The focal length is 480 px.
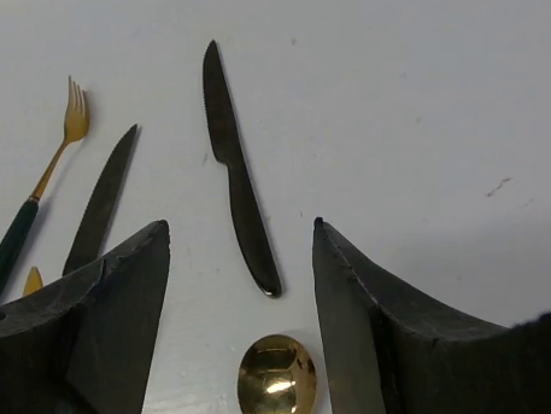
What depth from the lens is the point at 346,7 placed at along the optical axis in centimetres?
36.2

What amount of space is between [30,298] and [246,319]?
0.582 ft

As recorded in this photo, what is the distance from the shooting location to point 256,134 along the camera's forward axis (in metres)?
0.316

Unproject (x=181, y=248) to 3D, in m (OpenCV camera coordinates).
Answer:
(-0.056, 0.024, 0.284)

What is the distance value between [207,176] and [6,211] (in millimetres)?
144

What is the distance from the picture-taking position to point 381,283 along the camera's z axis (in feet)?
0.315

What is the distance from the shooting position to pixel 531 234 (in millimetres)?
253

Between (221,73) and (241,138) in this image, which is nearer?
(241,138)

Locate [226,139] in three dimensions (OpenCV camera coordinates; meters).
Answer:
(-0.033, -0.045, 0.312)

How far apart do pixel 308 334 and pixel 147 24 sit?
293 mm

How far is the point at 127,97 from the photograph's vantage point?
0.353m

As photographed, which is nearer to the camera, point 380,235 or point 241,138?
point 380,235

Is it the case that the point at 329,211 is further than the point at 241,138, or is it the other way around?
the point at 241,138

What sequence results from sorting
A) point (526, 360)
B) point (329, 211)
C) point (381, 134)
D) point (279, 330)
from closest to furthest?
point (526, 360) → point (279, 330) → point (329, 211) → point (381, 134)

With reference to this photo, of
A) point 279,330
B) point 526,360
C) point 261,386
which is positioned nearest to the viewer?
point 526,360

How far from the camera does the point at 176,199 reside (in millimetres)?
301

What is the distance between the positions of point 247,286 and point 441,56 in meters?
0.204

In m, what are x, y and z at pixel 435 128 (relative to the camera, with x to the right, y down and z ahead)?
(0.100, -0.049, 0.296)

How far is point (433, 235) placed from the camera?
0.861ft

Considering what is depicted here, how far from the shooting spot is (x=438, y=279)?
251 millimetres

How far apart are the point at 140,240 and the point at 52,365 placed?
5.7 centimetres

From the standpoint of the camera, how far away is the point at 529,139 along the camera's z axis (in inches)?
11.06

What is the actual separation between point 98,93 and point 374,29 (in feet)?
0.713
